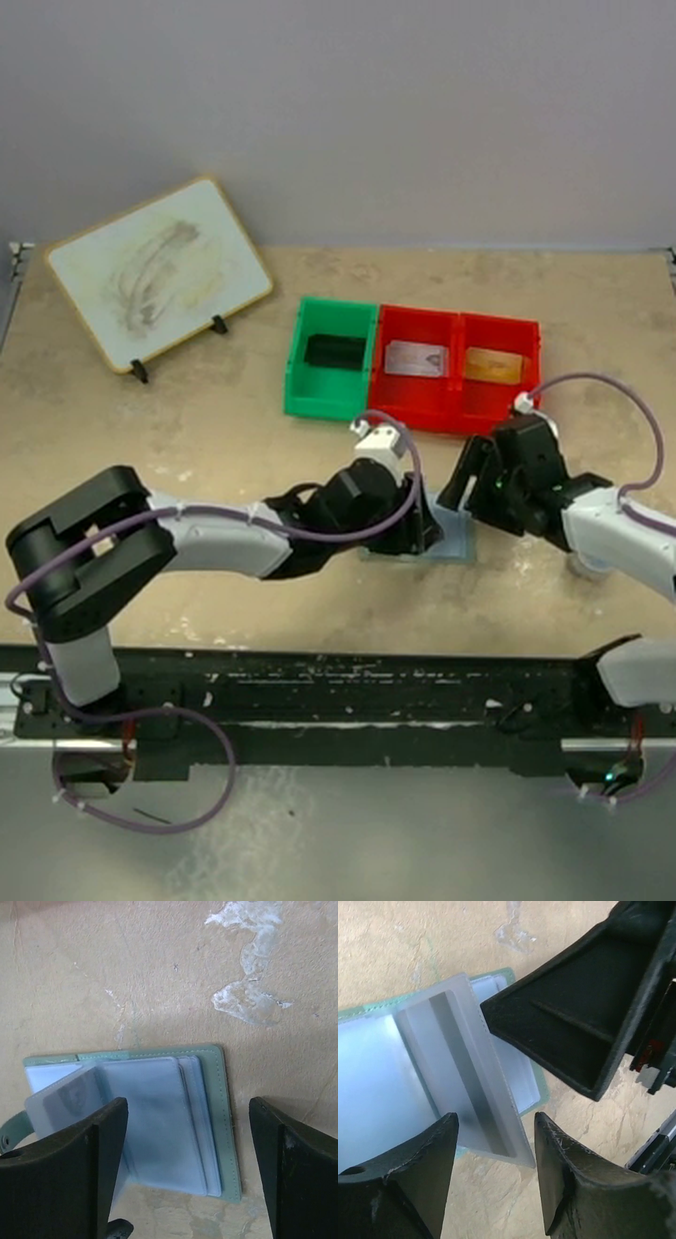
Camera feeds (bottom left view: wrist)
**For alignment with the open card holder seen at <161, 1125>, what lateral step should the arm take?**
1.6 cm left to line up with the open card holder seen at <161, 1125>.

